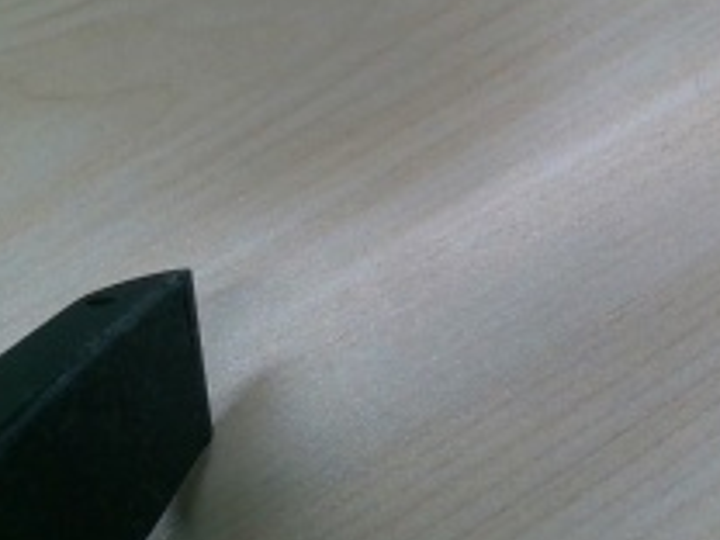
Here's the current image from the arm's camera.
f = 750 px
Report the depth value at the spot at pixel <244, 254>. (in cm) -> 11.5 cm.
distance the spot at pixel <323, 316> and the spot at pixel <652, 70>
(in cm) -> 6.6 cm.
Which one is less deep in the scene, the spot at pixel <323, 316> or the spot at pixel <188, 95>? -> The spot at pixel <323, 316>.
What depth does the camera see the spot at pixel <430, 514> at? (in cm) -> 9.4 cm.
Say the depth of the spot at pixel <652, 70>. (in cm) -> 11.7 cm.
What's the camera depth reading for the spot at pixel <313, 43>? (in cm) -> 13.1 cm.
